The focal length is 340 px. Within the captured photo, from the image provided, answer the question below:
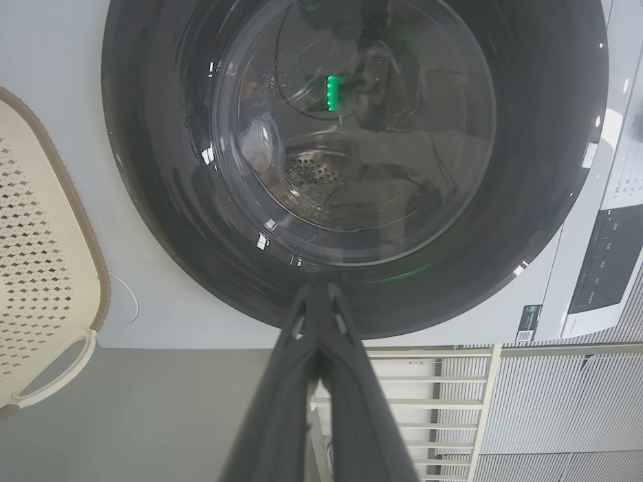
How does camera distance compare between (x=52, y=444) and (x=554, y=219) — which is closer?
(x=554, y=219)

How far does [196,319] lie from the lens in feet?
1.65

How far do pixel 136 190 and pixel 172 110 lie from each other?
10.3 centimetres

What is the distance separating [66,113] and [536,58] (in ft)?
1.68

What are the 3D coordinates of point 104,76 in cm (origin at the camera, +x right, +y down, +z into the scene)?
(-22.9, -17.4, 35.4)

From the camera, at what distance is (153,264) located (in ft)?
1.55

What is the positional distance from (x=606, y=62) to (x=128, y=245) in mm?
583

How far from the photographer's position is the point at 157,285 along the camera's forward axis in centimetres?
48.6

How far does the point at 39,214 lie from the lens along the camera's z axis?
416mm

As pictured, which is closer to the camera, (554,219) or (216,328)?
(554,219)

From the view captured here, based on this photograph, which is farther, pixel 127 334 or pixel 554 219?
pixel 127 334

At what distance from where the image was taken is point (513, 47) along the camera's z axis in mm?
310

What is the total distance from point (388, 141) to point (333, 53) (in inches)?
4.50

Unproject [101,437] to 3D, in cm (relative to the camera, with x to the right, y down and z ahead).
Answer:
(-39.7, 35.4, 57.5)

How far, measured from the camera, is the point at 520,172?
34.5cm

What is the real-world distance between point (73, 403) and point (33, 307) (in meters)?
0.22

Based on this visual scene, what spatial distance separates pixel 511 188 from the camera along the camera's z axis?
0.35m

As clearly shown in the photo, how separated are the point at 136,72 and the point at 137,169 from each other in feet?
0.33

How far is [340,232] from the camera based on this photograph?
1.439 feet

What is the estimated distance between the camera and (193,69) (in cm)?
35.4

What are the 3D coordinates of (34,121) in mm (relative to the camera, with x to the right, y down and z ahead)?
(-324, -136, 373)
